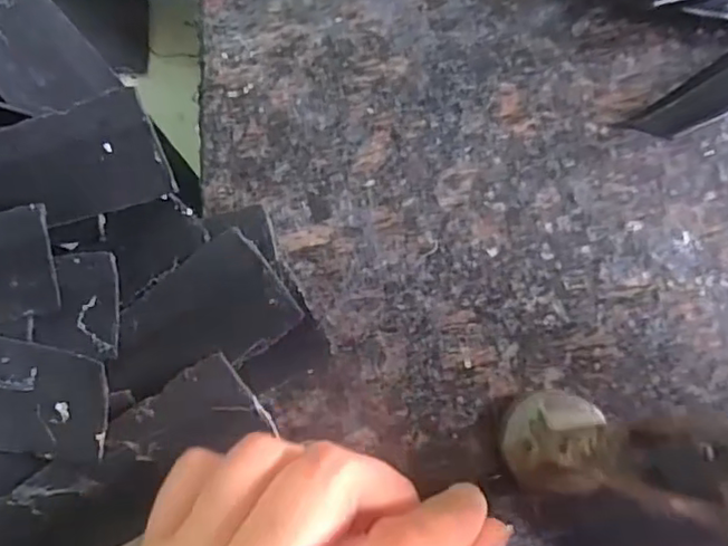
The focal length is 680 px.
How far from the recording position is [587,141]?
0.750 ft

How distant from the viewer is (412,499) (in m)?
0.197

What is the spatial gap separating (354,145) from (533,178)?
0.057 m

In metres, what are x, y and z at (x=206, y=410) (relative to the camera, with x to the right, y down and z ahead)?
(-0.049, 0.042, 0.206)

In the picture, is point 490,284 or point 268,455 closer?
point 268,455

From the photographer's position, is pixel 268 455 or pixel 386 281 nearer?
pixel 268 455

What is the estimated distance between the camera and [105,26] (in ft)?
0.770

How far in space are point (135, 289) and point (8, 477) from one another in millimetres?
71

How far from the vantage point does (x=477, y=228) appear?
22.4 centimetres

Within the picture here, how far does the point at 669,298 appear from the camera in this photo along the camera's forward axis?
22.7 cm

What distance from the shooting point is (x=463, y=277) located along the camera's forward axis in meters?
0.223

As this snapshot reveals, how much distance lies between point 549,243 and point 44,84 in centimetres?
18.1

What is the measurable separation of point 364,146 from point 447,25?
48 millimetres

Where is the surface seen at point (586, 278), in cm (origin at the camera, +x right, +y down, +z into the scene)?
(6.8, 0.1, 22.6)

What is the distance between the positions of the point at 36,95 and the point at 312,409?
5.75 inches

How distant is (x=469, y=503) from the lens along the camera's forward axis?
0.205 meters

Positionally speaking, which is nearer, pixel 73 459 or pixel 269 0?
pixel 73 459

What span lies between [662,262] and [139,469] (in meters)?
0.174

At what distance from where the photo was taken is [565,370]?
0.733 feet

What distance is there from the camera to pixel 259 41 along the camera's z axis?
0.727 feet

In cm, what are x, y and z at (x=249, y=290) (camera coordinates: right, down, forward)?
(-3.5, 0.5, 20.3)
